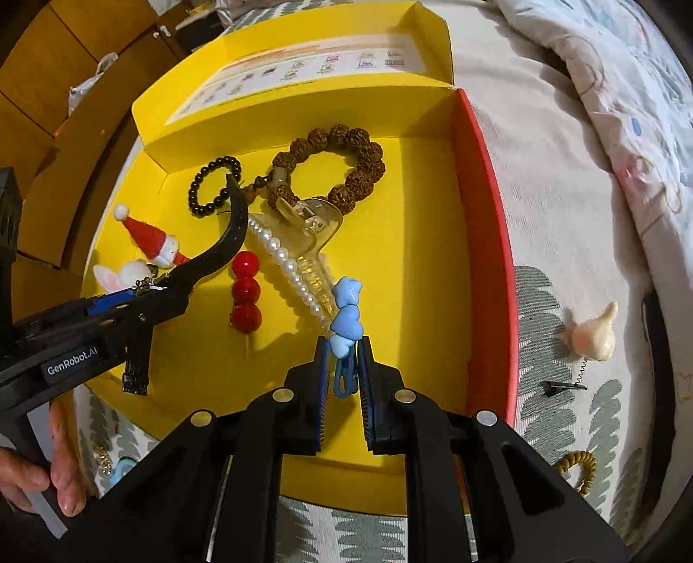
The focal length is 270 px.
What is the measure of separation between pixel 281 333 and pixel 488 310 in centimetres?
12.4

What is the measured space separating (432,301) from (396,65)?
0.671ft

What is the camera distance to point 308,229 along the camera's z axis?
14.6 cm

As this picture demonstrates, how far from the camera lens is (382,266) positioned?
0.168 m

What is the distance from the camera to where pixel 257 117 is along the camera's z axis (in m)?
0.199

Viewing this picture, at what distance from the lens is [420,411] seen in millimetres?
71

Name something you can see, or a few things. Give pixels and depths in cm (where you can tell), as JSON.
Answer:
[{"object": "leaf-patterned bed cover", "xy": [559, 312], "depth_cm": 13.8}, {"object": "coiled brown hair tie", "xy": [578, 470]}, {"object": "small black pin", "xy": [563, 386]}, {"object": "cream figurine", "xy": [594, 338]}, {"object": "rumpled quilt", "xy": [628, 87]}, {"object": "blue hair clip", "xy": [344, 318], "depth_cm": 12.3}]

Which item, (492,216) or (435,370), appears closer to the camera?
(492,216)

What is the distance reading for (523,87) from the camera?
19.6 cm

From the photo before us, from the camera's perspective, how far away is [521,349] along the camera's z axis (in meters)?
0.137

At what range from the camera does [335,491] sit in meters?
0.098

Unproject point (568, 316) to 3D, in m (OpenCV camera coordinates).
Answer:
(0.157, 0.026, 0.136)

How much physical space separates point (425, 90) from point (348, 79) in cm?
6.3

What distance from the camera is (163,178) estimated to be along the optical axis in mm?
264

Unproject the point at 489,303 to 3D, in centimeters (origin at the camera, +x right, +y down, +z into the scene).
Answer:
(7.4, 1.3, 12.1)

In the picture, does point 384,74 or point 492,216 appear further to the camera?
point 384,74

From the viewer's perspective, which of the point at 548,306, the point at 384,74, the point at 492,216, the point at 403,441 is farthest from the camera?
the point at 384,74

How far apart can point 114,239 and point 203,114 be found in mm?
160
